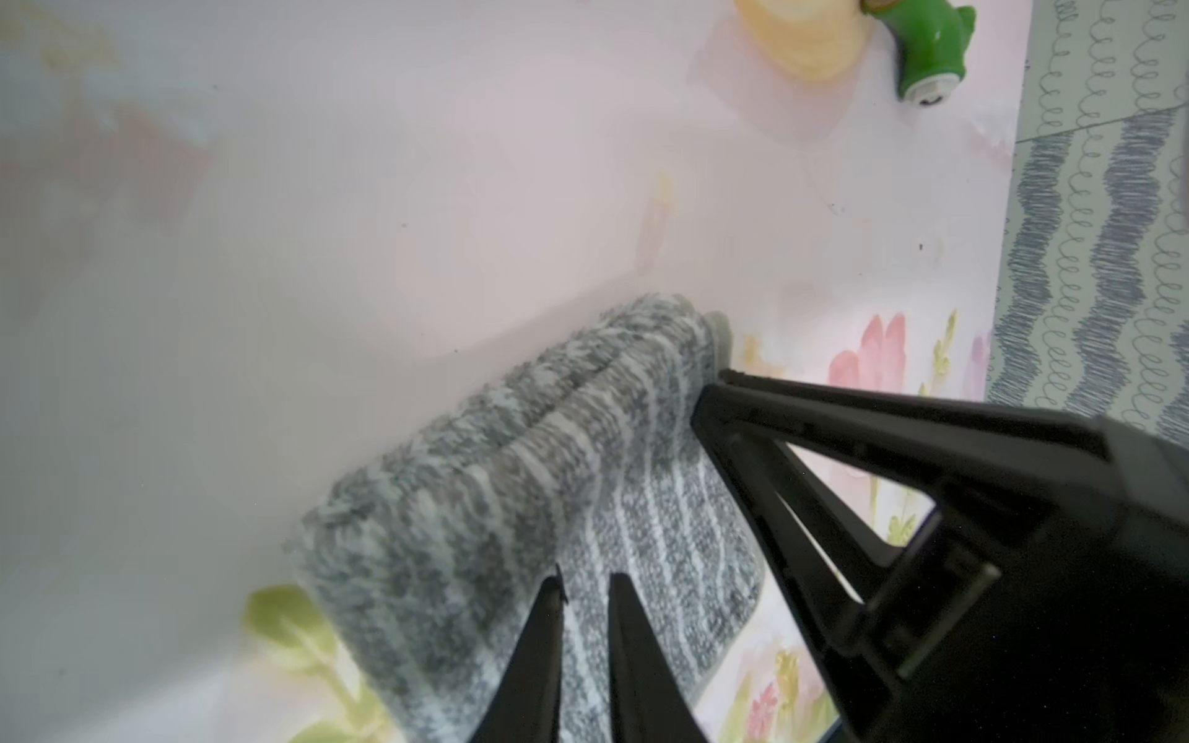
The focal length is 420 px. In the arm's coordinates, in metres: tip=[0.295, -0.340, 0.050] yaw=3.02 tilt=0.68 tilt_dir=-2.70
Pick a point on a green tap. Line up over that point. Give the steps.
Green tap: at (931, 26)
Going straight down, the gripper lands at: (525, 533)
Offset right in the image ~ 0.209 m
Offset up in the image ~ 0.186 m
Image right, in the arm's axes = (cos(yaw), sin(yaw)) = (cos(3.02), sin(3.02)) = (-0.993, 0.121)
Image up, in the arm's axes = (-sin(yaw), cos(yaw)) = (-0.121, -0.993)
Move = offset right * image right + offset up * image up = 0.209 * (-0.993, 0.121) + 0.186 * (-0.121, -0.993) = (-0.230, -0.159) m
Goal = tip + move = (0.295, -0.340) + (-0.230, -0.159) = (0.065, -0.499) m
Distance to move = sqrt((-0.230)**2 + (-0.159)**2) = 0.280 m
Already lined up (within 0.02 m)? 0.280 >= 0.02, so no
